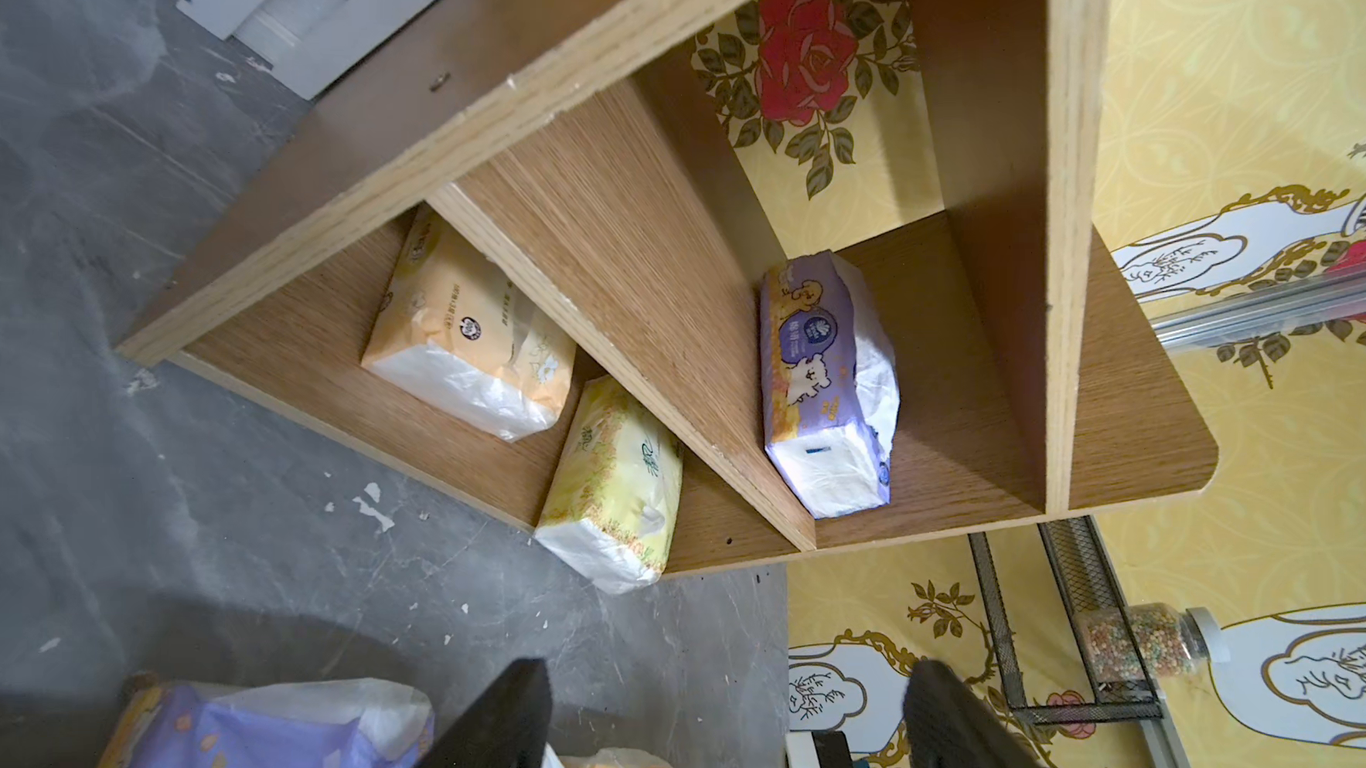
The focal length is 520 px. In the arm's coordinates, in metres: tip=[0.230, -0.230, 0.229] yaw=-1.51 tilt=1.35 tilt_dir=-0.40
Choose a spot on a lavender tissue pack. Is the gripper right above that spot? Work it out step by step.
Lavender tissue pack: pixel (831, 395)
Spot straight below the gripper: (209, 723)
Gap right in the image ≈ 0.143 m
Gap up in the image ≈ 0.149 m
Image right, in the arm's axes = (cos(yaw), sin(yaw)) = (cos(-1.51), sin(-1.51)) = (0.061, -0.998)
Image up, in the arm's axes = (-sin(yaw), cos(yaw)) = (0.998, 0.061)
Move = gap right · image right + gap up · image up = 0.143 · (0.061, -0.998) + 0.149 · (0.998, 0.061) = (0.157, -0.134) m
Goal = tip + move = (0.230, -0.230) + (0.157, -0.134) = (0.387, -0.364) m
Distance to move = √(0.157² + (-0.134)²) = 0.206 m
Lined up (within 0.02 m)? 0.206 ≥ 0.02, so no
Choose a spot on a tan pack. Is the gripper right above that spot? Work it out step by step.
Tan pack: pixel (464, 343)
Spot straight below the gripper: (209, 723)
Gap right in the image ≈ 0.024 m
Gap up in the image ≈ 0.152 m
Image right, in the arm's axes = (cos(yaw), sin(yaw)) = (cos(-1.51), sin(-1.51)) = (0.061, -0.998)
Image up, in the arm's axes = (-sin(yaw), cos(yaw)) = (0.998, 0.061)
Move = gap right · image right + gap up · image up = 0.024 · (0.061, -0.998) + 0.152 · (0.998, 0.061) = (0.153, -0.015) m
Goal = tip + move = (0.230, -0.230) + (0.153, -0.015) = (0.383, -0.245) m
Distance to move = √(0.153² + (-0.015)²) = 0.154 m
Lined up (within 0.02 m)? 0.154 ≥ 0.02, so no
